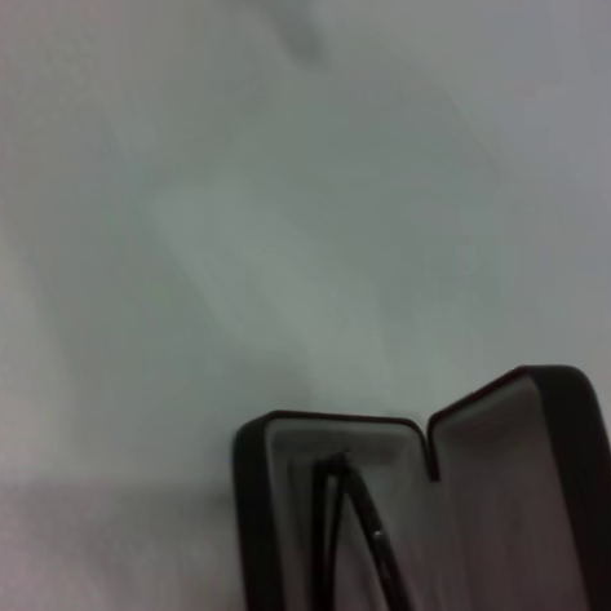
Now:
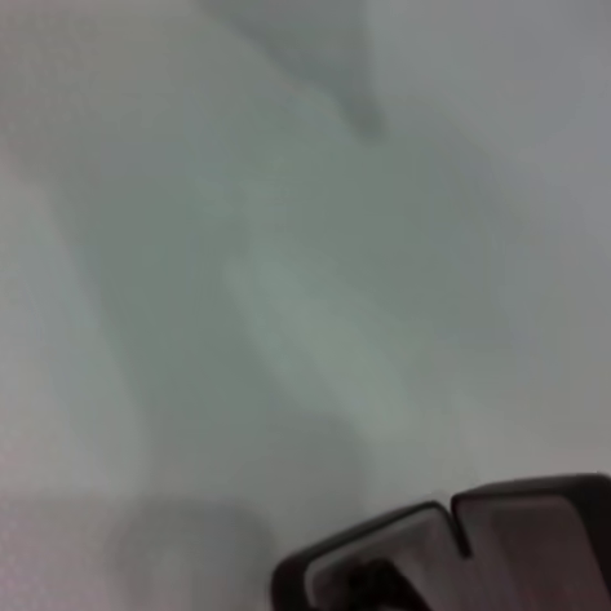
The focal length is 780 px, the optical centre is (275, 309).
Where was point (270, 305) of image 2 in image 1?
[190, 232]
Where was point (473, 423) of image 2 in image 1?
[413, 354]
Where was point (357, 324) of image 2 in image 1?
[287, 254]
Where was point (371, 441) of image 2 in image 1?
[303, 372]
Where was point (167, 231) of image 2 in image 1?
[71, 153]
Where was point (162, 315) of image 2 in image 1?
[66, 241]
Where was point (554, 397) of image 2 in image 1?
[501, 328]
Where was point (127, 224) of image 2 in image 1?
[24, 144]
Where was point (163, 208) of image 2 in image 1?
[66, 128]
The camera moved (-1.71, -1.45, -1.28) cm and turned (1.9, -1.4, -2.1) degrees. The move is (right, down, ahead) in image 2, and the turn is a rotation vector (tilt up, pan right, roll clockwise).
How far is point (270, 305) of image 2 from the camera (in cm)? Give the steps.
In image 1: (190, 232)
Lens distortion: small
Corrected for the turn = (190, 232) rotated by (-1.9, 1.4, 2.1) degrees = (212, 255)
Shift in x = 212 - 270 = -58 px
Pixels from centre = 212 - 275 = -63 px
Depth = (focal length * move right - pixels from centre * move ahead) / shift = (780 * (-1.71) - (-63) * (-1.28)) / (-58) = (-1333.8 - 80.64) / (-58) = -1414.44 / (-58) = 24.4 cm
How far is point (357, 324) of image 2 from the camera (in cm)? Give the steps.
In image 1: (287, 254)
Lens distortion: small
Corrected for the turn = (287, 254) rotated by (-1.9, 1.4, 2.1) degrees = (308, 281)
Shift in x = 308 - 357 = -49 px
Pixels from centre = 308 - 275 = 33 px
Depth = (focal length * move right - pixels from centre * move ahead) / shift = (780 * (-1.71) - 33 * (-1.28)) / (-49) = (-1333.8 - (-42.24)) / (-49) = -1291.56 / (-49) = 26.4 cm
